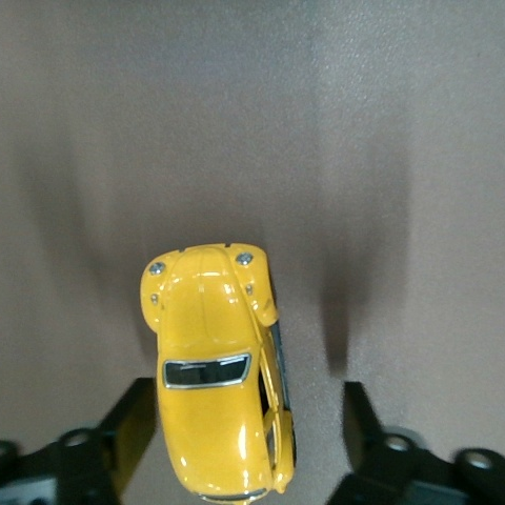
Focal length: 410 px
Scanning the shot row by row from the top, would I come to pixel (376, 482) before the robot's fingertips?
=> No.
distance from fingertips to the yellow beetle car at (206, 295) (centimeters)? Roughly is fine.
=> 6cm.
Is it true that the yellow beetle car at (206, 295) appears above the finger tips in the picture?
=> Yes.
